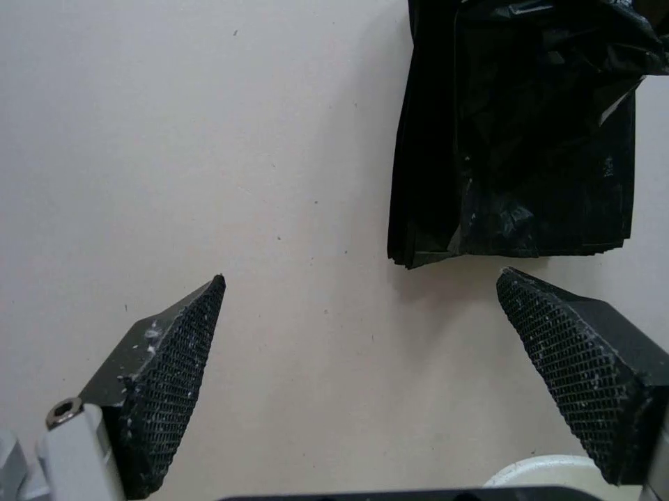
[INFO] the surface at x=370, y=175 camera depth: 21.1 inches
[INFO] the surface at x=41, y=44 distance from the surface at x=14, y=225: 8.6 inches
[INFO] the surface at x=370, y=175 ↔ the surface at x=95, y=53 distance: 17.3 inches
